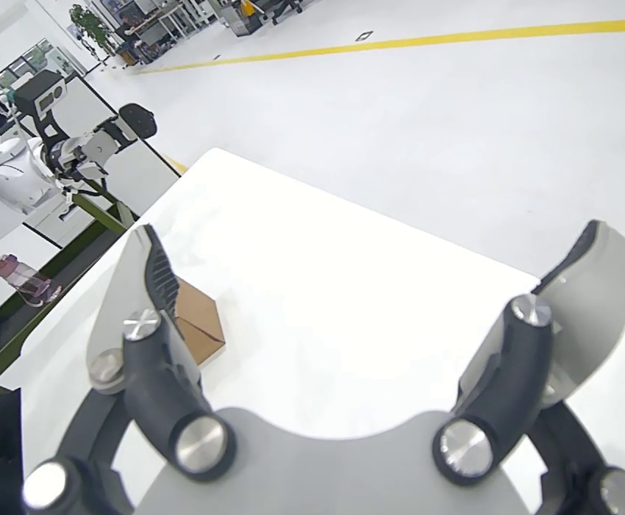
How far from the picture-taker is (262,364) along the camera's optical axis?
1.405ft

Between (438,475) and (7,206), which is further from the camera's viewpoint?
(7,206)

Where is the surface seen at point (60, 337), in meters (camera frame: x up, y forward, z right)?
(-0.148, 0.706, -0.471)

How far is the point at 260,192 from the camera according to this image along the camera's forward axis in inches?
24.81

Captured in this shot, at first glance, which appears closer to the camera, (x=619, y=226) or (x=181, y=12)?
(x=619, y=226)

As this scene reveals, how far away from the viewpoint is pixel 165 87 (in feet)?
13.419

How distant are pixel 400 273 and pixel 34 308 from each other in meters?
1.245

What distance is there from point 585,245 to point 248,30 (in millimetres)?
4465

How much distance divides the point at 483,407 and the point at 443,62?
2029mm

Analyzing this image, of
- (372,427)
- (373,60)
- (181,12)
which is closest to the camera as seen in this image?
(372,427)

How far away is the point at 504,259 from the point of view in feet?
3.150

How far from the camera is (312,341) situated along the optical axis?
0.407m

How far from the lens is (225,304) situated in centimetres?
51.7

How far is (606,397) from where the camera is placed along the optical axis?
23.4 cm

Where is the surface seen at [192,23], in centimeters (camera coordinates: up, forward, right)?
(339.1, 474.6, -180.0)

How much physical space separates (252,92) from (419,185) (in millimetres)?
2025

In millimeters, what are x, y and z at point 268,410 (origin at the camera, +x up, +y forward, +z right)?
(-157, 392, -46)

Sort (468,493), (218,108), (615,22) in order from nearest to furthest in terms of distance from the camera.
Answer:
(468,493) < (615,22) < (218,108)

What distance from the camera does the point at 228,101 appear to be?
9.459 ft

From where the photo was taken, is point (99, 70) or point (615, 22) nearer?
point (615, 22)

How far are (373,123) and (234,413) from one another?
70.47 inches

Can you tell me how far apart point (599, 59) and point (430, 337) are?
157.3 centimetres

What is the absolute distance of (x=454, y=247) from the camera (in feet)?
1.193
